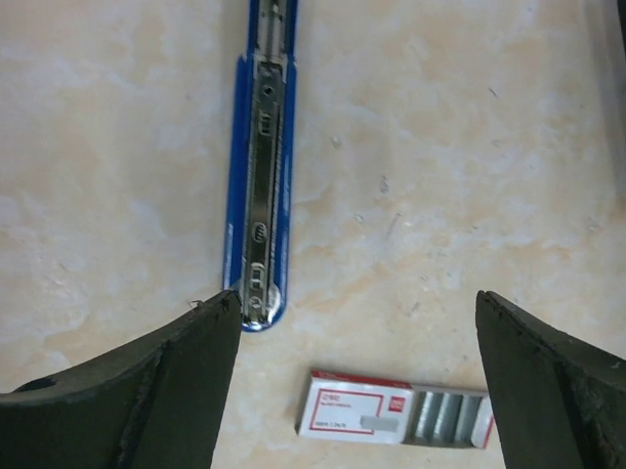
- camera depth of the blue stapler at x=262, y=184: 0.224 m
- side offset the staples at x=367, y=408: Right 0.006 m
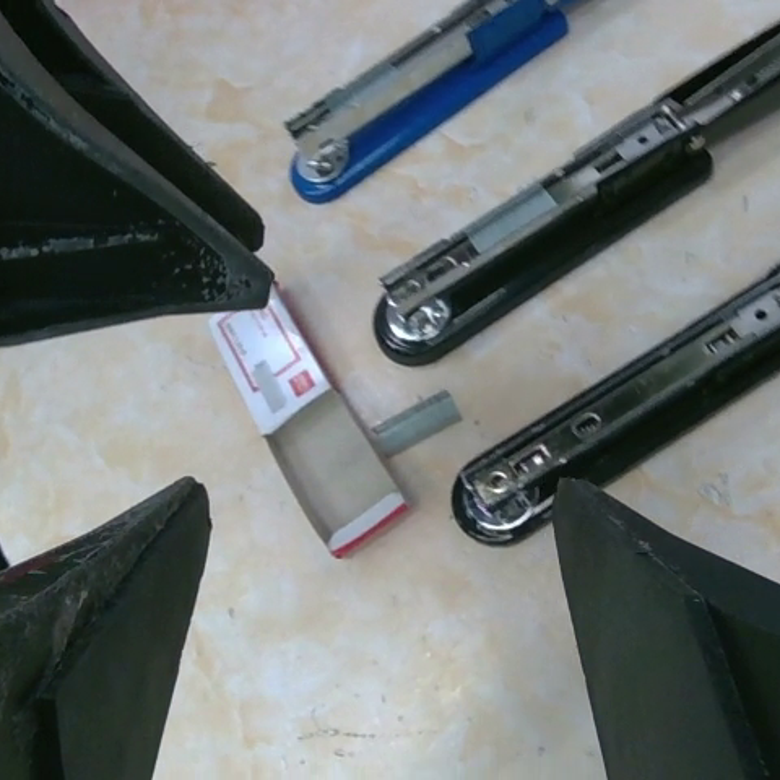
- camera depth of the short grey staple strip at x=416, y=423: 0.301 m
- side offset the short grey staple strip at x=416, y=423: Right 0.010 m
